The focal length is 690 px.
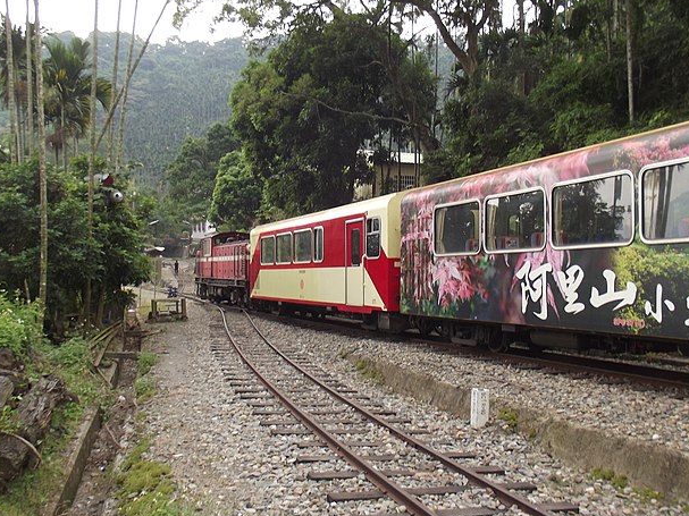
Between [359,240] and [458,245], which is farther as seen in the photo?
[359,240]

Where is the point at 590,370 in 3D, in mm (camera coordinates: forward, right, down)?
(8856, 3195, 1458)

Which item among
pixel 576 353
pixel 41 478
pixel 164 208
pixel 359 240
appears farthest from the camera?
pixel 164 208

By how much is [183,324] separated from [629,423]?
15.1 metres

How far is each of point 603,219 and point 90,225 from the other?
36.8 ft

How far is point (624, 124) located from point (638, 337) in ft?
29.5

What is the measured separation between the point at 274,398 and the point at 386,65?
54.7 ft

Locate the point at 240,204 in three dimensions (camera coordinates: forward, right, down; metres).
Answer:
(45.86, -6.97, -3.56)

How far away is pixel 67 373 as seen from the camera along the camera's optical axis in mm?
10250

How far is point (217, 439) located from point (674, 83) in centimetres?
1274

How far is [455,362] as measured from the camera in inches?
399

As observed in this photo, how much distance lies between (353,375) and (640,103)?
9.66m

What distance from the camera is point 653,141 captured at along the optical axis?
725cm

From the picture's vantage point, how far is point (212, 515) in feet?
16.3

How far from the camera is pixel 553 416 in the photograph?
6.60m

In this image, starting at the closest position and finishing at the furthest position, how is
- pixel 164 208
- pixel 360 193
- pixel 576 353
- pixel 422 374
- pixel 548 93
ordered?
1. pixel 422 374
2. pixel 576 353
3. pixel 548 93
4. pixel 360 193
5. pixel 164 208

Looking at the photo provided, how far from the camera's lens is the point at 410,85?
82.3 feet

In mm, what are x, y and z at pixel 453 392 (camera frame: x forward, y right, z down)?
(8294, 1322, 1638)

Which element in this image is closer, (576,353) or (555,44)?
(576,353)

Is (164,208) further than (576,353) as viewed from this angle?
Yes

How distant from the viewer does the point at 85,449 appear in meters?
7.72

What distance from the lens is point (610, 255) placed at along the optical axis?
25.4 ft

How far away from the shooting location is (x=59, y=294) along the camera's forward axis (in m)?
14.2
